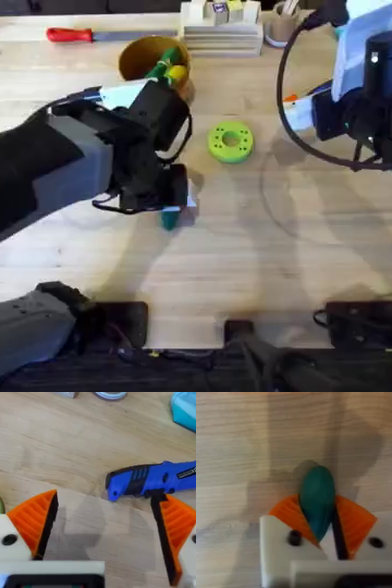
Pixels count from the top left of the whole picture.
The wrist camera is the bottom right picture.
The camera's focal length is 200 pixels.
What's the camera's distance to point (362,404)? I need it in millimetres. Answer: Around 172 millimetres.
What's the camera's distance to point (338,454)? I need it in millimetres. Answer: Around 189 millimetres.
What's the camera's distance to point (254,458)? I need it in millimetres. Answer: Around 168 millimetres.
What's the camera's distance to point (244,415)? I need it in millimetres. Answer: Around 149 millimetres.
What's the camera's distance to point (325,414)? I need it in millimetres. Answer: Around 168 millimetres.
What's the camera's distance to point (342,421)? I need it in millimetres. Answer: Around 174 millimetres.
